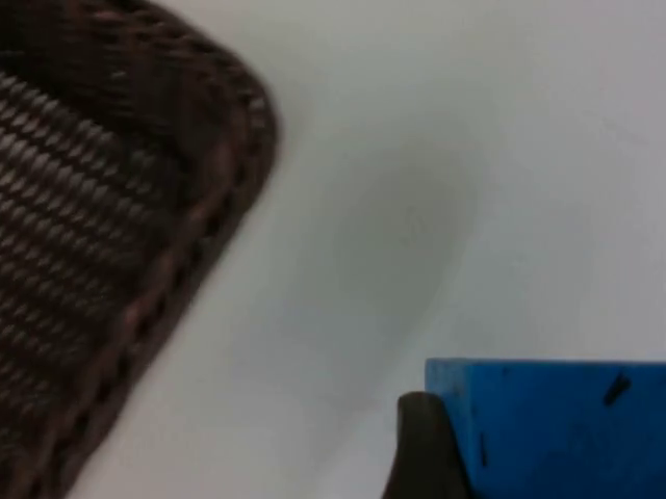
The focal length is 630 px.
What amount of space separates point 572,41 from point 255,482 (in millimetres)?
322

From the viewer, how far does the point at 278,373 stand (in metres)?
0.345

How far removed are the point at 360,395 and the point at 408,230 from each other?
9.8 centimetres

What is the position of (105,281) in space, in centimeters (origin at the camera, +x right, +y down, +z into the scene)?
(-12.1, 0.7, 34.2)

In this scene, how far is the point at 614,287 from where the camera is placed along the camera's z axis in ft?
1.188

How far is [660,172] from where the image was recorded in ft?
1.246

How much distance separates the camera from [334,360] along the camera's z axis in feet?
1.139

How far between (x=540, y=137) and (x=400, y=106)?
0.086 m

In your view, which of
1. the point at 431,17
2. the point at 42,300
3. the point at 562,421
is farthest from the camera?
the point at 431,17

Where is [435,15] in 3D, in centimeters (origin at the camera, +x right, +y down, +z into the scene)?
(6.4, -15.8, 39.9)

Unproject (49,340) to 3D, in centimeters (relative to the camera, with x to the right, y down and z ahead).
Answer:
(-14.7, 3.8, 33.3)

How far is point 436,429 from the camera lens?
9.9 cm

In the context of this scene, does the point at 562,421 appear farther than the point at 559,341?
No

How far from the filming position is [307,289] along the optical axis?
0.357 metres

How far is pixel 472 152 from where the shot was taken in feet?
1.238

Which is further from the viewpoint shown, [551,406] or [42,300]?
[42,300]

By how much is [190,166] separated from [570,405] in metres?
0.300

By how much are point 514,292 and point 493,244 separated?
30 mm

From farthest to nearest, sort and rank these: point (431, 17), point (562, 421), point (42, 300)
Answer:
1. point (431, 17)
2. point (42, 300)
3. point (562, 421)

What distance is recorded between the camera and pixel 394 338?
350 mm

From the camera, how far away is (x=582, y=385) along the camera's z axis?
91 mm

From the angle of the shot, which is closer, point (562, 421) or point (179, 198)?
point (562, 421)

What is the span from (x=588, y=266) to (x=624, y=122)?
95mm
